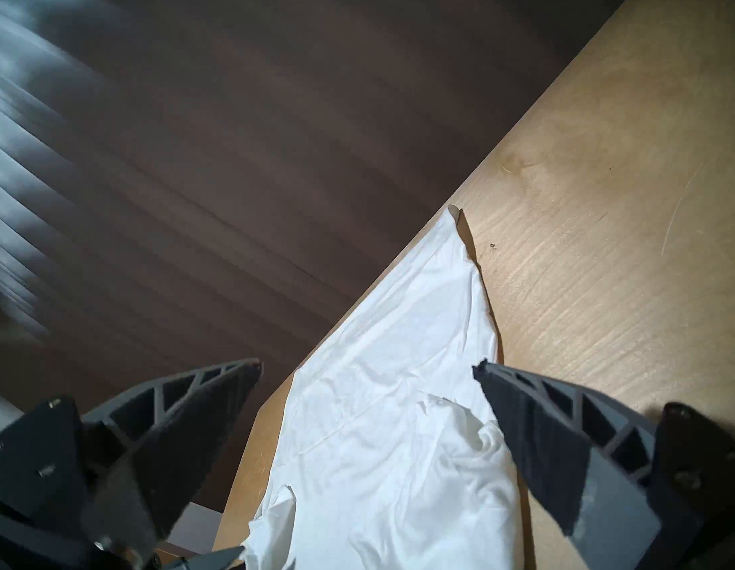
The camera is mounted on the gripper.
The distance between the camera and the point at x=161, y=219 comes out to one hundred seventeen centimetres.
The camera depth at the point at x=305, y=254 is one hundred twenty centimetres.
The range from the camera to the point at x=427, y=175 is ninety-eight centimetres.
